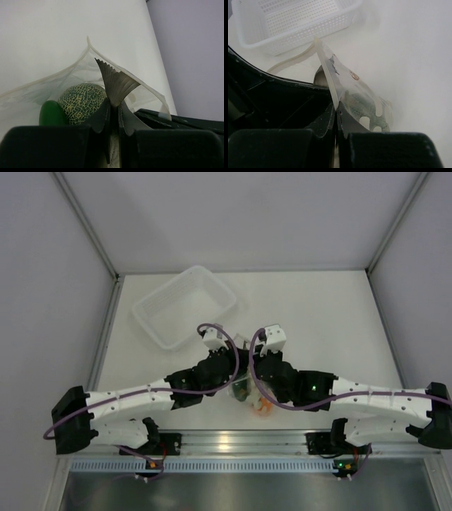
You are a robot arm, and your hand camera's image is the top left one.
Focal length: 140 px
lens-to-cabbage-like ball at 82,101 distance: 6.8 inches
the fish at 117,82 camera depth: 4.8 inches
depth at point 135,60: 20.9 inches
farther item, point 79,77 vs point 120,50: point 120,50
